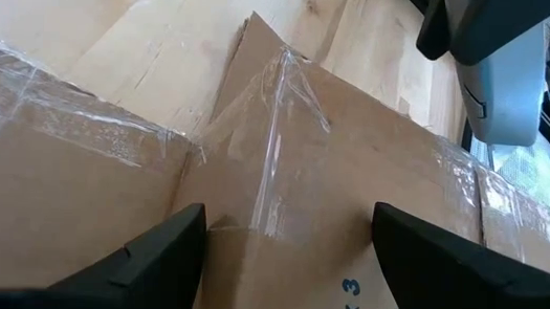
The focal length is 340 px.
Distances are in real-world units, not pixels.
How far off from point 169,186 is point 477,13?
0.148 m

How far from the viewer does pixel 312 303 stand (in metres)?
0.090

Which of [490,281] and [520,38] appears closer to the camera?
[490,281]

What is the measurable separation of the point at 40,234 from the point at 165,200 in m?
0.054

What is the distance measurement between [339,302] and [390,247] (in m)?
0.021

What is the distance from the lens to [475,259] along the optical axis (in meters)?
0.070

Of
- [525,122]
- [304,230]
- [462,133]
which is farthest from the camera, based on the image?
[462,133]

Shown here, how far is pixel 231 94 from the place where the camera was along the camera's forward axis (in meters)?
0.210

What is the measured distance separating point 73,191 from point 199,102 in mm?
83

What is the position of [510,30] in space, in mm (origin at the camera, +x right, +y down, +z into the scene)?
(83, -44, 123)

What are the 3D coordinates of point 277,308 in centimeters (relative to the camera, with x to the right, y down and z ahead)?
(0.0, 3.9, 8.5)

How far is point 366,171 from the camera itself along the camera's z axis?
11.6cm

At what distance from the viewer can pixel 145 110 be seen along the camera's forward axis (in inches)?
6.89

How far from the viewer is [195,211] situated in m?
0.095

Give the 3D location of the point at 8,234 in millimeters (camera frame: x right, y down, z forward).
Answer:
(-103, 31, 125)

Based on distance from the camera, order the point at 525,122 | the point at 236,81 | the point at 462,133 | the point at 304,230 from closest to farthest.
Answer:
1. the point at 304,230
2. the point at 525,122
3. the point at 236,81
4. the point at 462,133

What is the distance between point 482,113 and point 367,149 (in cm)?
7.1

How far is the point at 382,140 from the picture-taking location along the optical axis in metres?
0.125

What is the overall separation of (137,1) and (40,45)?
0.063 metres

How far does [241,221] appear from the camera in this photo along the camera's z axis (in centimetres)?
9.2

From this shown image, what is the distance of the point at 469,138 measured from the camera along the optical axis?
36.3 centimetres

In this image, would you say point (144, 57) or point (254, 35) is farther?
point (254, 35)

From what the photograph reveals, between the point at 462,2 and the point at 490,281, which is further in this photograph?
the point at 462,2
